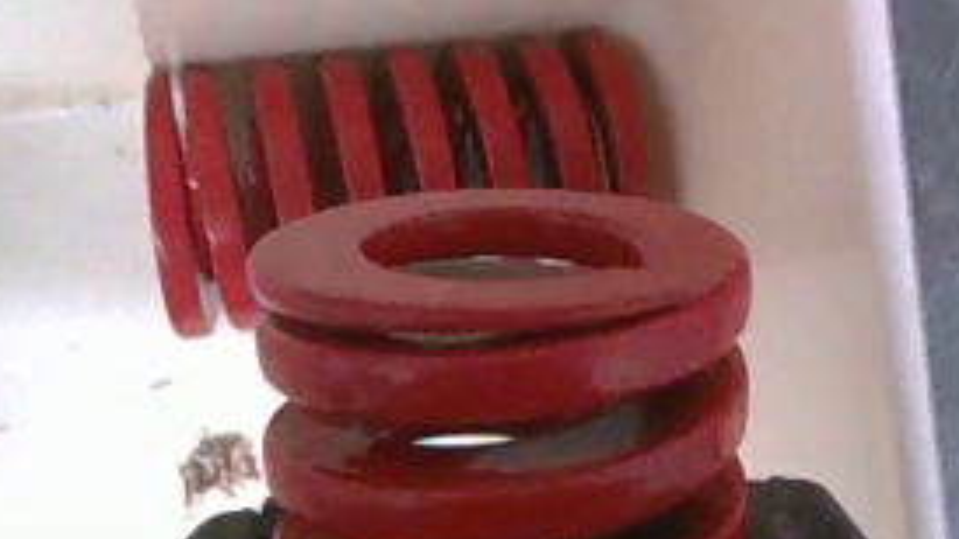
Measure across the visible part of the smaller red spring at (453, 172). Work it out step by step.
Physical size ≈ 5.1 cm
Edges: (153, 205), (647, 151)
Apparent size = √((647 − 153)² + (205 − 151)²) = 497 px
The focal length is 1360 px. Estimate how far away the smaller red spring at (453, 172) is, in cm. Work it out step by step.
Distance = focal length × physical size ÷ apparent size = 1360 × 5.1 ÷ 497 = 14.0 cm
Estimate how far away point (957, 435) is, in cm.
17.7
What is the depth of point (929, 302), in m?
0.177
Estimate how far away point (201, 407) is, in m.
0.162
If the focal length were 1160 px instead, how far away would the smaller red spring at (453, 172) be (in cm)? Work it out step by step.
Distance = focal length × physical size ÷ apparent size = 1160 × 5.1 ÷ 497 = 11.9 cm
